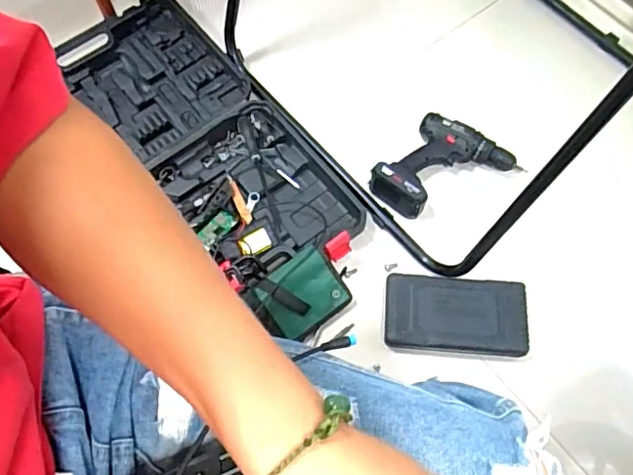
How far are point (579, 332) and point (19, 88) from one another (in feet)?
2.953

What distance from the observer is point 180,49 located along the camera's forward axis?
43.55 inches

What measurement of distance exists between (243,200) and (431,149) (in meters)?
0.342

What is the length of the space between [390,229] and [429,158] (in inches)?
5.67

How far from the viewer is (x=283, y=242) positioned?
3.098 feet

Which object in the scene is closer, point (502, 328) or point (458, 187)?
point (502, 328)

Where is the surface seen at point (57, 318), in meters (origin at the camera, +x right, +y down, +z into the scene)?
(-0.193, 0.060, 0.417)

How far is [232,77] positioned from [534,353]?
2.394ft

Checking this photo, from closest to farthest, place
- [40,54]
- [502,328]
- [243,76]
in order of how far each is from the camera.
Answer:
[40,54], [502,328], [243,76]

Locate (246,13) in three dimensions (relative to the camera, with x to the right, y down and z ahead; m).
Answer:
(-0.144, -0.461, 1.154)

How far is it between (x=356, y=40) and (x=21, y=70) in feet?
3.362

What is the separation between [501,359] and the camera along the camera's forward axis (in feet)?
2.954

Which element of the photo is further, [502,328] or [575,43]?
[575,43]

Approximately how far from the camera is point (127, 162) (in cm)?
26.3

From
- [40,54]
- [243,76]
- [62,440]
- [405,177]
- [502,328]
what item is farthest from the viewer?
[243,76]

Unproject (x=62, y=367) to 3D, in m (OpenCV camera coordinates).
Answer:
(-0.180, 0.092, 0.397)

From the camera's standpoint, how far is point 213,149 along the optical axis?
102.7cm

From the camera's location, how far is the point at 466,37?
113.6 centimetres

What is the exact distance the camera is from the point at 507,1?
1134mm

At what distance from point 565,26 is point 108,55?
0.897 m

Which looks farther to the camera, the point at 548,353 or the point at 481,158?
the point at 481,158

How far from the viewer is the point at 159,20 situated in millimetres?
1119

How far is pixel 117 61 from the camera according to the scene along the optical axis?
1.091m
